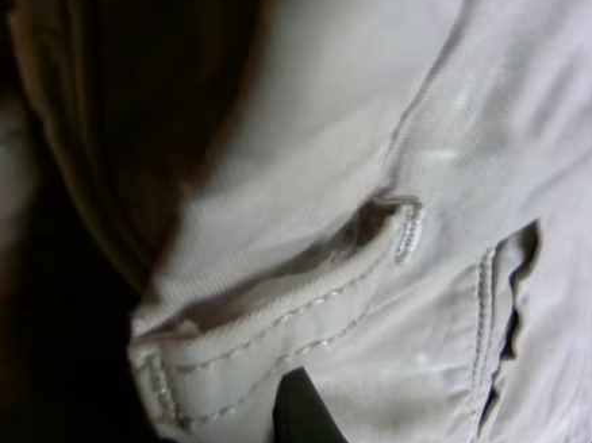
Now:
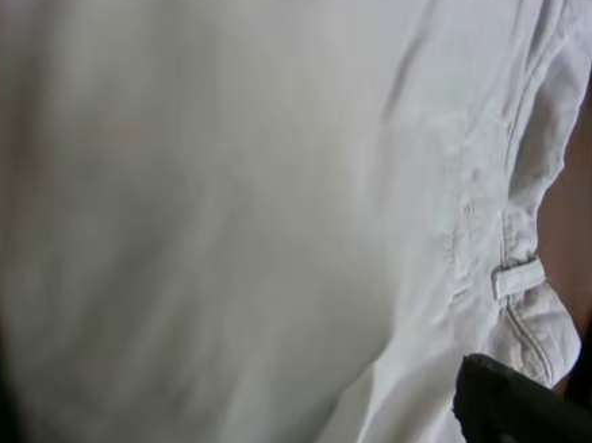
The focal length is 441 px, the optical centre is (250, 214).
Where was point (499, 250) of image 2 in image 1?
out of view
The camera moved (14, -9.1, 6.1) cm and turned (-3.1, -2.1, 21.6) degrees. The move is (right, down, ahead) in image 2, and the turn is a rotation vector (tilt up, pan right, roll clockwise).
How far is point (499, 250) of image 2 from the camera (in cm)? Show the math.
Same point in image 1: out of view, so can't triangulate
Depth by eye ≈ 27.9 cm
